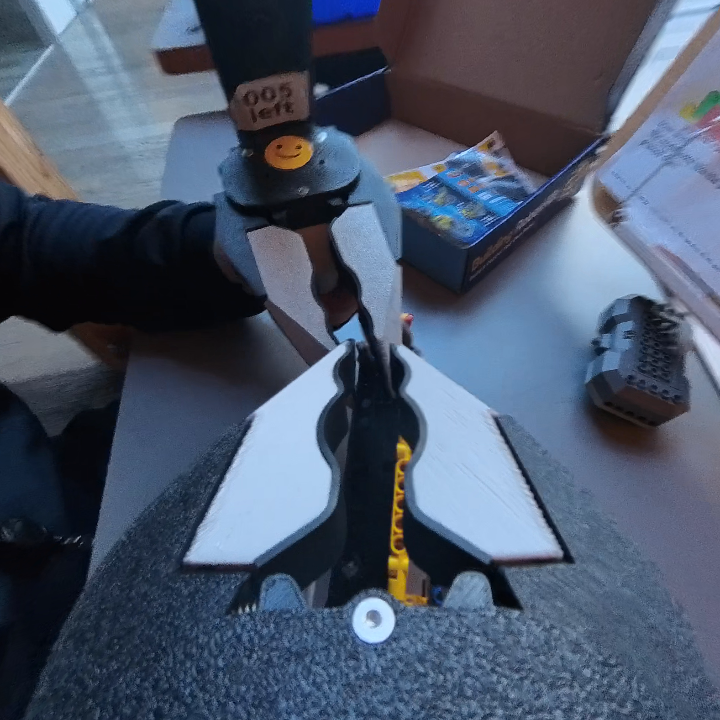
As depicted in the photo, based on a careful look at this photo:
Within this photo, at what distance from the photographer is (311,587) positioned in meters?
0.221

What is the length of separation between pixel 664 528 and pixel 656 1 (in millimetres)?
420

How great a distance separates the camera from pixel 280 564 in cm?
6.2

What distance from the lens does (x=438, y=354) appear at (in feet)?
1.065

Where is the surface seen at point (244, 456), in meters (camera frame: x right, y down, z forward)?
(-0.026, 0.022, 0.084)

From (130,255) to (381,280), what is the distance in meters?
0.240

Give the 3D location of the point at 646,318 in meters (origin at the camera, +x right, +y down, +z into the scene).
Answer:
(0.220, -0.031, 0.273)

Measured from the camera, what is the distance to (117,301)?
333 millimetres

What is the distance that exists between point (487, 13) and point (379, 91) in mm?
156

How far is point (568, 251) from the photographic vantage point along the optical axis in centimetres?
38.5

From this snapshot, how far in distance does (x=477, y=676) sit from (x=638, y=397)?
0.265 m

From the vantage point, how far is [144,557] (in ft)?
0.206

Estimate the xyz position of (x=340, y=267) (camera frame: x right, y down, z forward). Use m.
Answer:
(-0.008, -0.045, 0.185)

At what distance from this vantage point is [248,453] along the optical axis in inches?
3.34

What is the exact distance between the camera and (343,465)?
0.820ft

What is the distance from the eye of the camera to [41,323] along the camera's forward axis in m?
0.357

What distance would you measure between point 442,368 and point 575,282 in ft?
0.555

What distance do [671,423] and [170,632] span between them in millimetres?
339
